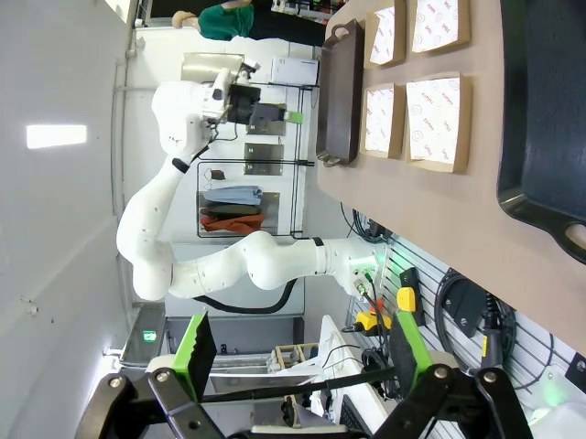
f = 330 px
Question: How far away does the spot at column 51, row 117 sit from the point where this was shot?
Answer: About 199 centimetres

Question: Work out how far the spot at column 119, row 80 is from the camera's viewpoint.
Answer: About 344 centimetres

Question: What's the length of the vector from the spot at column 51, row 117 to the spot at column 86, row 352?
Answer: About 212 centimetres

